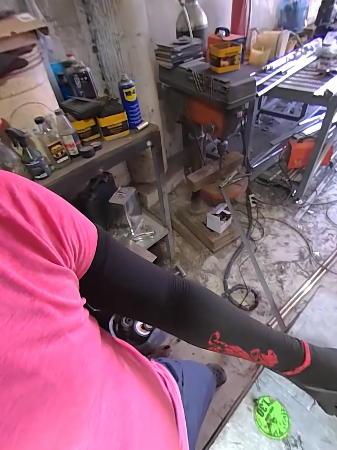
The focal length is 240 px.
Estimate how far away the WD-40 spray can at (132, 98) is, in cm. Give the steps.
Edge pixels: (123, 74), (135, 129)
Actual size ≈ 22.6 cm
Size in pixels = √((135 − 123)² + (129 − 74)²) = 56 px
Distance = focal length × actual size ÷ size in pixels = 240 × 22.6 ÷ 56 = 96.9 cm
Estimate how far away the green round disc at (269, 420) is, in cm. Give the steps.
Edge pixels: (270, 396), (270, 438)
Actual size ≈ 8.3 cm
Size in pixels = 438 − 396 = 42 px
Distance = focal length × actual size ÷ size in pixels = 240 × 8.3 ÷ 42 = 47.4 cm
